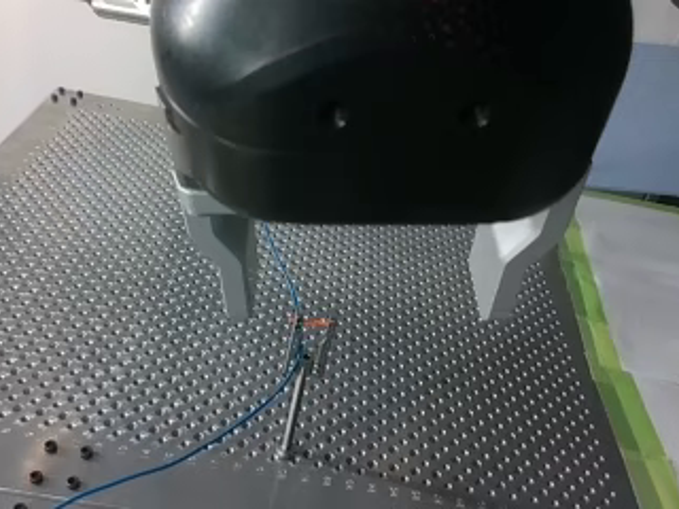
the spot at pixel (117, 399) distance from viewpoint = 59 centimeters
camera depth of the spot at pixel (124, 365) = 62 centimeters
closer: the spot at pixel (115, 66) or the spot at pixel (614, 158) = The spot at pixel (614, 158)
line length the spot at pixel (115, 66) to the spot at pixel (614, 158) = 112 centimeters
